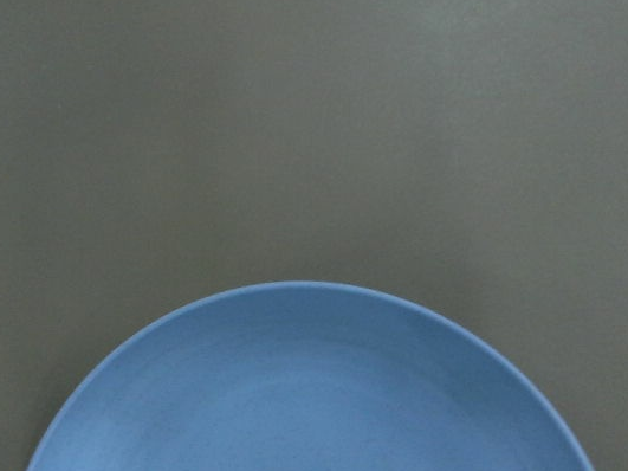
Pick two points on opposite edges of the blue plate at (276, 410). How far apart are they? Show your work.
Real size ≈ 17.4 cm
Opposite edges: (59, 412), (555, 412)
Size in the image = 555 − 59 = 496 px
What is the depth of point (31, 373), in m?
0.244
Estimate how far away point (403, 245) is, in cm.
23.5
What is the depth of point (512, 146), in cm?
23.7
